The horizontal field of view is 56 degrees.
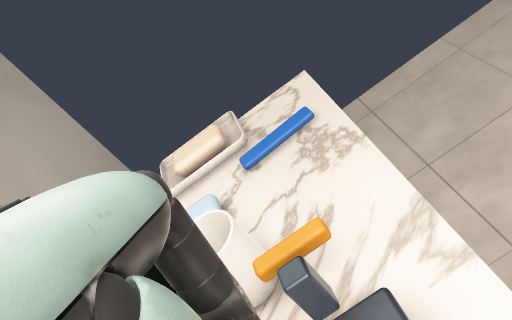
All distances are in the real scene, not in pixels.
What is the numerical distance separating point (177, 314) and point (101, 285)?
15mm

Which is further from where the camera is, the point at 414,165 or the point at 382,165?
the point at 414,165

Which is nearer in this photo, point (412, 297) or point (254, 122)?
point (412, 297)

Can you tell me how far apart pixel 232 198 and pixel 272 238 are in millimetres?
120

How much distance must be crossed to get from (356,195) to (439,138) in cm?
134.5

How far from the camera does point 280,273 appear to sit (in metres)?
0.370

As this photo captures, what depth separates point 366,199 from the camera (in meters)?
0.542

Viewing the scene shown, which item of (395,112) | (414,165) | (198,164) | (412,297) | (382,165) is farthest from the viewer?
(395,112)

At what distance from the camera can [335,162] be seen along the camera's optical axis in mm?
612

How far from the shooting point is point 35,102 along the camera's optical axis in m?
1.726

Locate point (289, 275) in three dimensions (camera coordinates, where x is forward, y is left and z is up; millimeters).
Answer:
(364, -25, -88)

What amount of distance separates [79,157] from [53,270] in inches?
70.36

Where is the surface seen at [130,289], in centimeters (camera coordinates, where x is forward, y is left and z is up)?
(8.9, 2.3, -2.4)

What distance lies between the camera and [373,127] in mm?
2017

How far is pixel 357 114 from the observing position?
2134 millimetres

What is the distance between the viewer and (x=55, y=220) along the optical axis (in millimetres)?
88

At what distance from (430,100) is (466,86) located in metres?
0.141

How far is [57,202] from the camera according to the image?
0.095 m

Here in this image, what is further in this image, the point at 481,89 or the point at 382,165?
the point at 481,89

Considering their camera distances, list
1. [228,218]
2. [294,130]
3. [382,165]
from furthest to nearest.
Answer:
1. [294,130]
2. [382,165]
3. [228,218]

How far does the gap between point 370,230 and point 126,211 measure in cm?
43.6

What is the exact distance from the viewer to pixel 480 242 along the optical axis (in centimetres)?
141.6

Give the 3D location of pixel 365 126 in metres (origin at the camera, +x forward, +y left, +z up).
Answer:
(2.050, -0.468, 0.143)
